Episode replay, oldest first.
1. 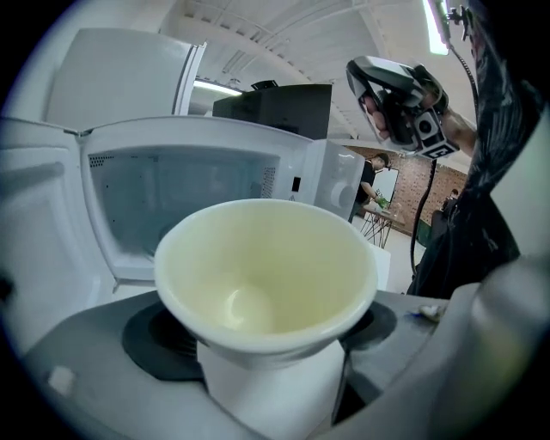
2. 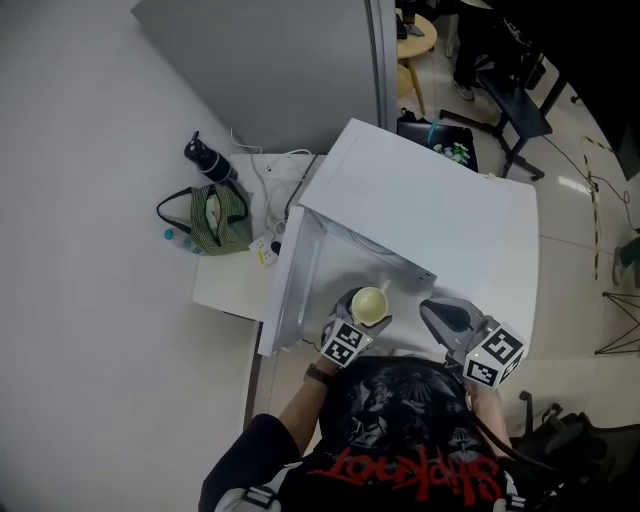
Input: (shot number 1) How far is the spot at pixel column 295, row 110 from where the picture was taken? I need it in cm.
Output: 84.8 cm.
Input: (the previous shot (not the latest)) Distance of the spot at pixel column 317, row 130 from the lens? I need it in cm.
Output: 84.3 cm.
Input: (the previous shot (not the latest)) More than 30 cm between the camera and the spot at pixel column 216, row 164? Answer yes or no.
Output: Yes.
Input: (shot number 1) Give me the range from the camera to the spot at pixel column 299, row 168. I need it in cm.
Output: 19.2 cm.
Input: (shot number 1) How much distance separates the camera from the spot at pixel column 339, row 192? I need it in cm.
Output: 18.1 cm.
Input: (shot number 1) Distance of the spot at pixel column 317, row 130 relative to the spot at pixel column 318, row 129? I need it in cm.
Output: 0.9 cm.
